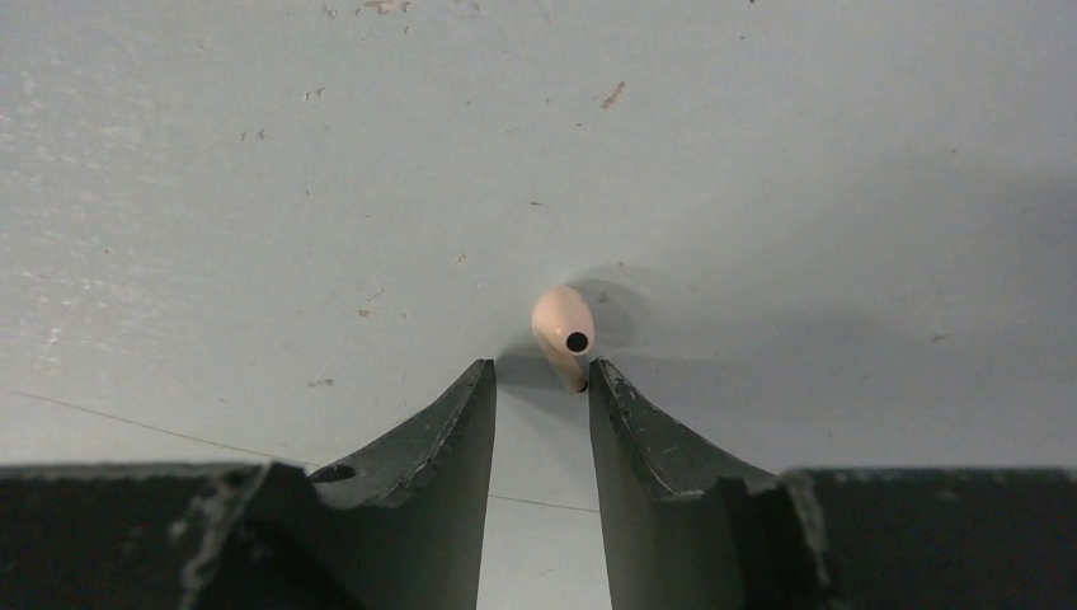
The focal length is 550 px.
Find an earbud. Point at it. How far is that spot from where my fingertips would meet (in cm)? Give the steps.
Where the fingertips would meet: pixel (541, 370), depth ≈ 14.9 cm
Earbud: pixel (563, 323), depth ≈ 14.0 cm
Forward = object depth - fingertip depth = 14.0 - 14.9 = -0.9 cm
Right of the fingertips ≈ 0.6 cm
Down from the fingertips ≈ -1.3 cm
Total distance = √(forward² + right² + down²) = √((-0.9)² + 0.6² + (-1.3)²) = 1.7 cm
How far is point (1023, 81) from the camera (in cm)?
12.0
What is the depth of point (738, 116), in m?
0.125
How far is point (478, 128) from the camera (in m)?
0.128
